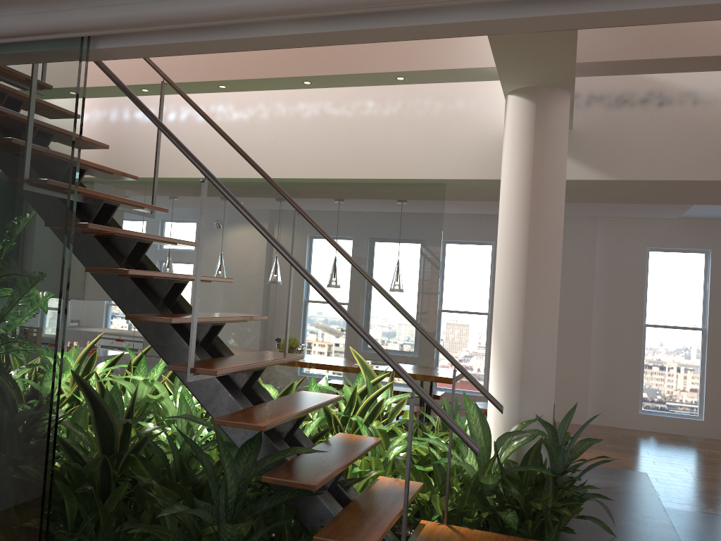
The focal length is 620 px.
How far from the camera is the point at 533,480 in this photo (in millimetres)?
2865

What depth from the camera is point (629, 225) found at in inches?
319

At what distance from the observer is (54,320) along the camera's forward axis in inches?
82.0

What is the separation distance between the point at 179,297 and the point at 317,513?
1.12m

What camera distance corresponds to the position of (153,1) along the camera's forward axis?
1.91m

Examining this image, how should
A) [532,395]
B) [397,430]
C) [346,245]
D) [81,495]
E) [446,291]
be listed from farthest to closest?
[446,291], [346,245], [397,430], [532,395], [81,495]

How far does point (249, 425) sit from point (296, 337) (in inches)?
93.4

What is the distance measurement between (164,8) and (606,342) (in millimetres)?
7490

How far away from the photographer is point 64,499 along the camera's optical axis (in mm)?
2375

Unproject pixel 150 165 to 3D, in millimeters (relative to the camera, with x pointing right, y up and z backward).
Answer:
(-1610, 801, -4782)

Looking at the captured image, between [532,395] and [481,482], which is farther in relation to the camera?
[532,395]

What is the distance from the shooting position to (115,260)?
2.63 meters

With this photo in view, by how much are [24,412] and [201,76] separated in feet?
7.78

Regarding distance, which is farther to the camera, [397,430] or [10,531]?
[397,430]

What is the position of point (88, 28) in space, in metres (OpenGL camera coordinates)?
(-0.88, 0.78, -2.02)

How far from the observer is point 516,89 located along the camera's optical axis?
3.18 metres

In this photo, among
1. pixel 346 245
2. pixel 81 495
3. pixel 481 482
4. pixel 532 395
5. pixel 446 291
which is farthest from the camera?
pixel 446 291

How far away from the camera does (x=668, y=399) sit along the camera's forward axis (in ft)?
26.0

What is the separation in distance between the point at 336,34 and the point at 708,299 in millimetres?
7442

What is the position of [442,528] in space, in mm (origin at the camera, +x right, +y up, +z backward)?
(341, -1072, -2595)

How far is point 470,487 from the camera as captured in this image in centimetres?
276

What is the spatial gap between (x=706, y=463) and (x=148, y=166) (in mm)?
6039

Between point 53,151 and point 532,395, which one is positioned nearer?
point 53,151
